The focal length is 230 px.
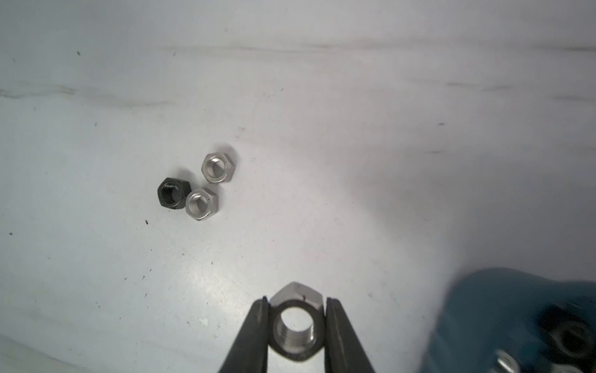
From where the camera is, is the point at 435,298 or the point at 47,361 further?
the point at 47,361

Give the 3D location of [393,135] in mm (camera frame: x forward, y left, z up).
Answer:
(177, -75, 37)

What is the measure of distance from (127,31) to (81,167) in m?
0.123

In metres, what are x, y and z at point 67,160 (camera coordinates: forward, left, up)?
(0.208, 0.211, 0.023)

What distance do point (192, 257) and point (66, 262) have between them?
0.120 meters

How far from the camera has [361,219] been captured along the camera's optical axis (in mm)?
177

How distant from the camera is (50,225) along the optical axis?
208 millimetres

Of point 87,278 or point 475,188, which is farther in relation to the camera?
point 87,278

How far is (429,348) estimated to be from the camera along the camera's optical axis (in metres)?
0.169

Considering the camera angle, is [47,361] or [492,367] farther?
[47,361]

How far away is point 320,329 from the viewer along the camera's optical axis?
88 mm

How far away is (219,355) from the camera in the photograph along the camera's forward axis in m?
0.187

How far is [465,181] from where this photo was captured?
17.0cm

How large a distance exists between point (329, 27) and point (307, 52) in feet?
0.086

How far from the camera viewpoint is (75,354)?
201 millimetres

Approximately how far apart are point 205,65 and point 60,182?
0.548 feet

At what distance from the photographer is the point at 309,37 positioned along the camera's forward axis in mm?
187

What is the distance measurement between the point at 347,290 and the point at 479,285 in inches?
3.78

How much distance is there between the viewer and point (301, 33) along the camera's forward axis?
0.188 m

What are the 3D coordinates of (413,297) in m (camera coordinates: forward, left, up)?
(0.171, -0.088, -0.078)

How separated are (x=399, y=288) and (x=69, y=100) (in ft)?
1.073
